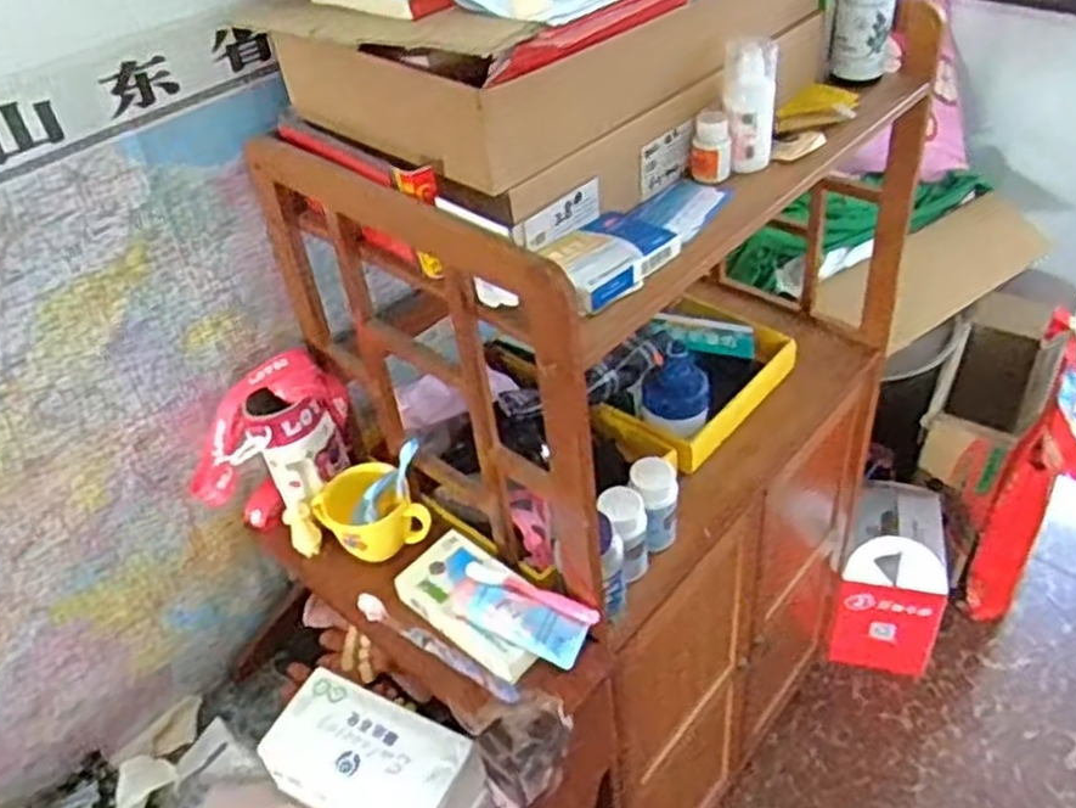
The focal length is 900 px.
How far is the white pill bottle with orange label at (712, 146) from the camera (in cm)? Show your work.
Edge pixels: (711, 109), (711, 184)
Physical size ≈ 6.8 cm
Size in the image = 184 − 109 = 75 px
Distance = focal length × physical size ÷ size in the image = 900 × 6.8 ÷ 75 = 81.6 cm
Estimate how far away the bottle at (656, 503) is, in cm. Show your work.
Edge pixels: (641, 458), (667, 549)
Physical size ≈ 10.0 cm
Size in the image = √((667 − 641)² + (549 − 458)²) = 95 px
Distance = focal length × physical size ÷ size in the image = 900 × 10.0 ÷ 95 = 94.7 cm
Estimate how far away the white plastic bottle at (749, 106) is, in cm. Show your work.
Edge pixels: (752, 38), (745, 174)
Physical size ≈ 12.1 cm
Size in the image = √((752 − 745)² + (174 − 38)²) = 136 px
Distance = focal length × physical size ÷ size in the image = 900 × 12.1 ÷ 136 = 80.1 cm
